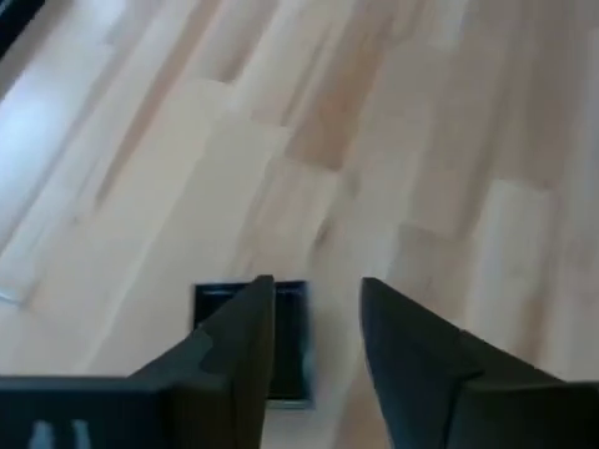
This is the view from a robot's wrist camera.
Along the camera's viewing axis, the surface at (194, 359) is 61 mm out.
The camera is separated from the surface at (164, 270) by 228 mm.
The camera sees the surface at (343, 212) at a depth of 237 mm.
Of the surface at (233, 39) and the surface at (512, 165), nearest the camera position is the surface at (512, 165).
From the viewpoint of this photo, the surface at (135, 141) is 261 mm away.
